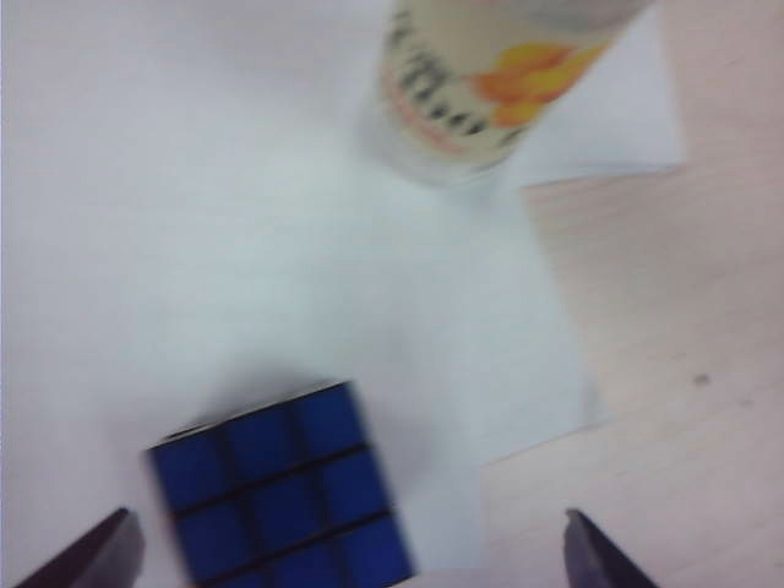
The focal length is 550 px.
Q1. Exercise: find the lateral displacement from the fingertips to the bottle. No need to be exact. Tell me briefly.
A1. 3 centimeters to the right, more or less.

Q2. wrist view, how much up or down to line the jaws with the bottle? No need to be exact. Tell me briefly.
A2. Roughly 6 centimeters up.

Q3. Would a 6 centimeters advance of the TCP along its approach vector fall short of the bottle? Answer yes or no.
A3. Yes.

